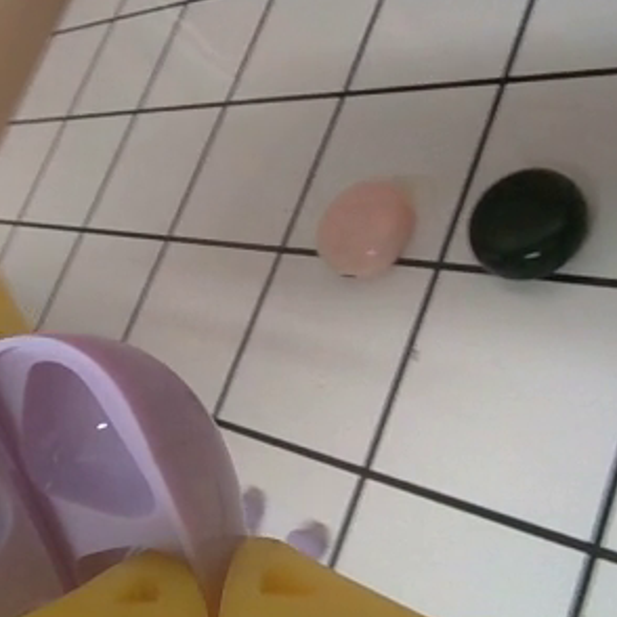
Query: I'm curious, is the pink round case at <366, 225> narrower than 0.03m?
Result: no
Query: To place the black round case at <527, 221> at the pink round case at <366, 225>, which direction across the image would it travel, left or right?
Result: left
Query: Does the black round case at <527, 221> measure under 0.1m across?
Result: yes
